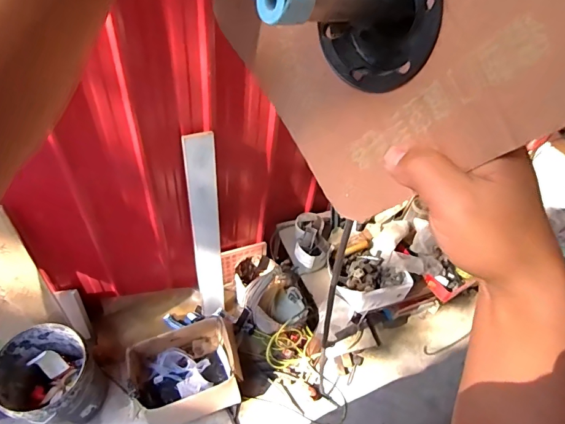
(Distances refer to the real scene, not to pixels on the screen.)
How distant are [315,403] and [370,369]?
0.996 feet

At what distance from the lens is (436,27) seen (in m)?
0.24

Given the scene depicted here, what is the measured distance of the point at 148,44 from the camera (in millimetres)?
1059

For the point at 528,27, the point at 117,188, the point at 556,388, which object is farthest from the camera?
the point at 117,188

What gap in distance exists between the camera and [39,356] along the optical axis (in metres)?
1.43

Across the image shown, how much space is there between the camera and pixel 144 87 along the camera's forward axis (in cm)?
115.0

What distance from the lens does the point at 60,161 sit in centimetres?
118.3

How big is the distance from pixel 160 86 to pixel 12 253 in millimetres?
754

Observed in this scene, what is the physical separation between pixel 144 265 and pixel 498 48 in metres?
1.68

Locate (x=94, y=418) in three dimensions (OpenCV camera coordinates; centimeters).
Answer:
(-76.4, 83.9, 150.3)

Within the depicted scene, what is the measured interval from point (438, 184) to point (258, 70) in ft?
0.60

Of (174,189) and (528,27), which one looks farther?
(174,189)

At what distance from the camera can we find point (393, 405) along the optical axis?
164.9 centimetres

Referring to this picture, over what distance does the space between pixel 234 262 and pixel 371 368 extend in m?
0.78

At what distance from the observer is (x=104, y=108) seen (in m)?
1.08

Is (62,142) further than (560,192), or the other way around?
(560,192)

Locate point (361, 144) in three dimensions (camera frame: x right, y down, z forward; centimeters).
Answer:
(5.9, -5.1, 31.0)

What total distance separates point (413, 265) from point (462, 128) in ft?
4.48

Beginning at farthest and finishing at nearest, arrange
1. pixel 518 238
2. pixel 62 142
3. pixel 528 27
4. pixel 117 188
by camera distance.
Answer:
pixel 117 188, pixel 62 142, pixel 518 238, pixel 528 27

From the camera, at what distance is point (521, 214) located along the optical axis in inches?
9.56

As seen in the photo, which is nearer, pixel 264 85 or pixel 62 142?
pixel 264 85

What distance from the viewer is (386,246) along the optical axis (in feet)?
5.26

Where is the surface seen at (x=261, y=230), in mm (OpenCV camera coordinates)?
(-101, 87, 1796)
